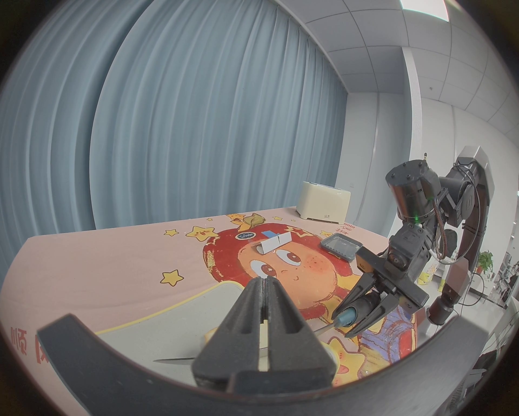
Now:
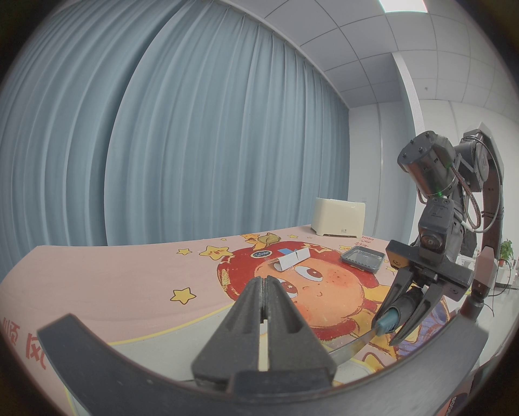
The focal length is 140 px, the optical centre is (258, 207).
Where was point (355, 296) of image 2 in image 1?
[328, 283]
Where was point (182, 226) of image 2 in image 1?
[168, 202]
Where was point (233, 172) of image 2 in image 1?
[222, 148]
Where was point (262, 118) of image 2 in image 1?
[256, 93]
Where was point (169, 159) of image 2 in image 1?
[156, 134]
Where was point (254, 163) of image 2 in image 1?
[244, 140]
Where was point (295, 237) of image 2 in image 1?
[279, 219]
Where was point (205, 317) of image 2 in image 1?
[192, 298]
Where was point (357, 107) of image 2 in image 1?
[357, 93]
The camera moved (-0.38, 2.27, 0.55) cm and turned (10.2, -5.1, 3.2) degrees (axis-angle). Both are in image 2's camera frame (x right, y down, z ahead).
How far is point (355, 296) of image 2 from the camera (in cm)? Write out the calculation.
In image 1: (328, 283)
Lens distortion: too large to triangulate
Depth by eye ≈ 19.1 cm
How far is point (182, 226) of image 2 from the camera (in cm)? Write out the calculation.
In image 1: (168, 202)
Lens distortion: too large to triangulate
Depth by eye ≈ 80.8 cm
